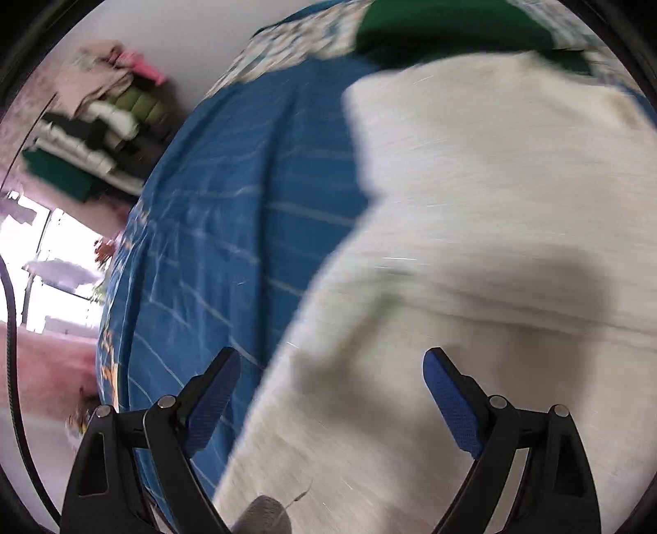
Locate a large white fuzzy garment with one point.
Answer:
(492,229)

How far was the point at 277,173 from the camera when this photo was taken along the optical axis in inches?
9.49

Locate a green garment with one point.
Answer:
[444,24]

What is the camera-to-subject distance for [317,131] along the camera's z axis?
0.793 feet

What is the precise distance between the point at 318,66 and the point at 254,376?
466 mm

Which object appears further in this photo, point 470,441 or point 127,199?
point 127,199

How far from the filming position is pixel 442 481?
0.301 ft

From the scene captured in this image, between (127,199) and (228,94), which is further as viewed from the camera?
(127,199)

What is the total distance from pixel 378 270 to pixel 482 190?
3.31 inches

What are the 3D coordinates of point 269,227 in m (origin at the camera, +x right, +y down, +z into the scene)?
(-0.055, -0.045, 0.217)

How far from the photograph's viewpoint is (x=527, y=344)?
99mm

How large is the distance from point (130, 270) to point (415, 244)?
1.593 ft

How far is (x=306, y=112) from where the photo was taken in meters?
0.269

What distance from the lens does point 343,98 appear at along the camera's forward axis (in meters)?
0.248

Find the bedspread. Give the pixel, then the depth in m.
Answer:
(246,197), 0.252 m

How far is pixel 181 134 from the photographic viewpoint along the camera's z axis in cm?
48.1

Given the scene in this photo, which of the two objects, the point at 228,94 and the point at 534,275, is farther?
the point at 228,94

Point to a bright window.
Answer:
(53, 263)

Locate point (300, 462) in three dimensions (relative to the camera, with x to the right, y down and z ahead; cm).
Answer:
(-1.9, 11.6, 12.6)

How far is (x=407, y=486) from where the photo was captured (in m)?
0.097

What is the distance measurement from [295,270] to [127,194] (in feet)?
4.689
